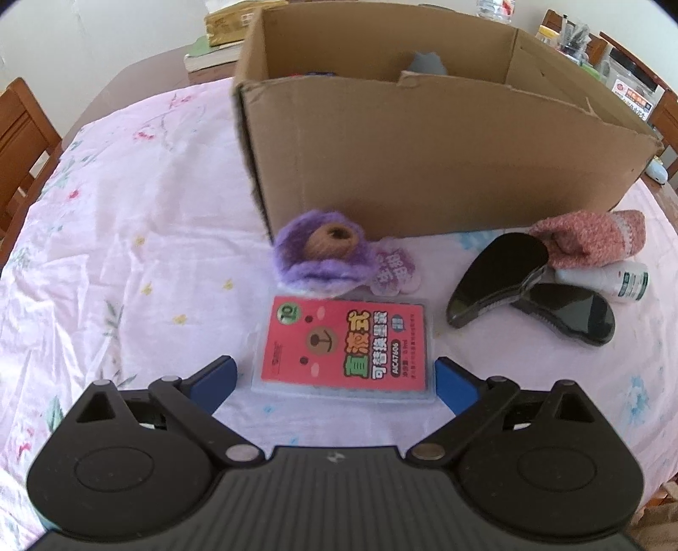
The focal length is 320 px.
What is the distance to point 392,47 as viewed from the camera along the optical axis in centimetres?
24.9

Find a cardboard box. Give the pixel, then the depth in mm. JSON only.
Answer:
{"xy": [424, 161], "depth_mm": 133}

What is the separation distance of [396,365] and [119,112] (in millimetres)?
429

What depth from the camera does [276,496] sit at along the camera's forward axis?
1.77 inches

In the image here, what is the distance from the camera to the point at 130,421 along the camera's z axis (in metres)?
0.062

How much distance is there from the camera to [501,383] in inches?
3.45

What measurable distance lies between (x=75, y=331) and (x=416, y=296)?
0.702 ft

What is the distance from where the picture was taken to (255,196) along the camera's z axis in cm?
14.3

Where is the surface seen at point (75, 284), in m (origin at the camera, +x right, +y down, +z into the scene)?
(-0.184, -0.001, 0.168)

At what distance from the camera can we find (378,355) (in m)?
0.145

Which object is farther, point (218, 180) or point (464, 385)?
point (218, 180)

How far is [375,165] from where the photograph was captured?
133 millimetres

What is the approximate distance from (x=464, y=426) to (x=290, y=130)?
0.376 ft

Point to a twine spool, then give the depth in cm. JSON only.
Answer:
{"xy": [322, 250], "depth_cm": 13.3}

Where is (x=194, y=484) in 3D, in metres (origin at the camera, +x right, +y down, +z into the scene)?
(-0.027, 0.038, 0.048)

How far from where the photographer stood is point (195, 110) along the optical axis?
271 millimetres

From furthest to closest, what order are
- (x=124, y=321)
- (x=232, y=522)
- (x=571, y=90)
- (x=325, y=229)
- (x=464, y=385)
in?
1. (x=571, y=90)
2. (x=124, y=321)
3. (x=325, y=229)
4. (x=464, y=385)
5. (x=232, y=522)

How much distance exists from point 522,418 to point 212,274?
0.170 metres

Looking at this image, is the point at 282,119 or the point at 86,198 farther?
the point at 86,198
